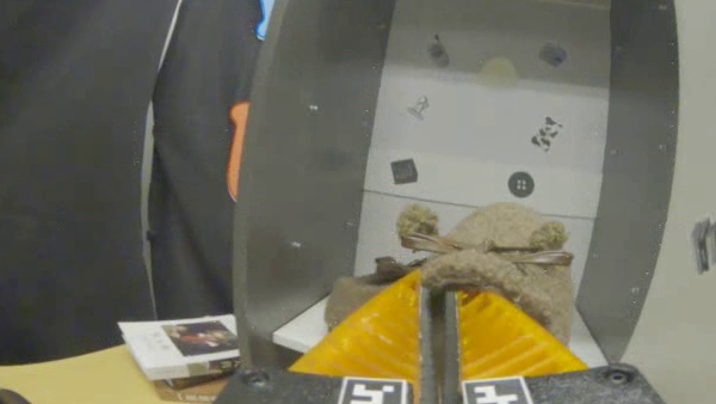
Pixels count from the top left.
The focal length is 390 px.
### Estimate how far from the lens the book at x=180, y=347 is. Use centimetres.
about 61.0 centimetres

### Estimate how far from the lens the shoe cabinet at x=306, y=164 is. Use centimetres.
about 41.8 centimetres

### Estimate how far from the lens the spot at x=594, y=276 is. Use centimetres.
about 42.0 centimetres

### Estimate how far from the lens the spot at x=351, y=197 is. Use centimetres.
about 54.2 centimetres

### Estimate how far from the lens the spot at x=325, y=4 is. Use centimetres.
about 36.4 centimetres

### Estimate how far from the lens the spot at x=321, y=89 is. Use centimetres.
about 40.8 centimetres

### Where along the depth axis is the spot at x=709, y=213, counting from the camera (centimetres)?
about 17.5 centimetres

